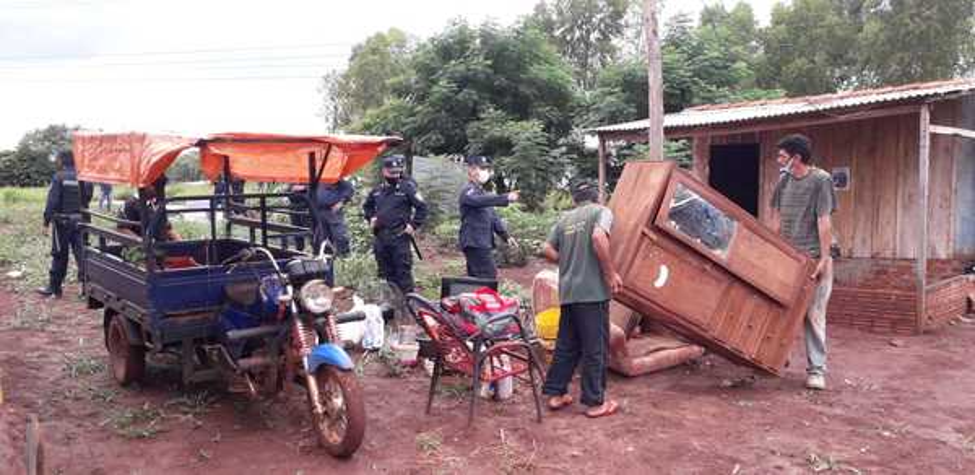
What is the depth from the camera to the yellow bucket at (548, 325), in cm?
625.8
